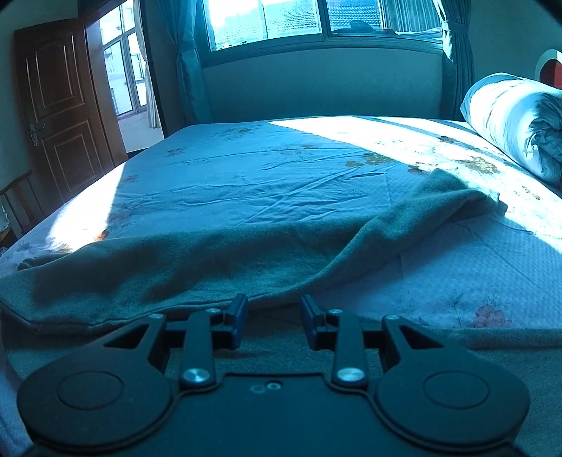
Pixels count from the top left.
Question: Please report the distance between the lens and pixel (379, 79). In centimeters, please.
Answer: Maybe 126.1 cm.

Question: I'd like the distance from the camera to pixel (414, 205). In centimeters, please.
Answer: It's 28.1 cm away.

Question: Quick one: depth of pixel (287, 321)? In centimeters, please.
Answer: Roughly 21.4 cm.

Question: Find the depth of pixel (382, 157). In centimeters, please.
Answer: It's 53.9 cm away.

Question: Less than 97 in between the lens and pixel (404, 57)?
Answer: Yes

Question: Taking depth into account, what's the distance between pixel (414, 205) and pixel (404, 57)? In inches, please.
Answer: Around 58.7 in.

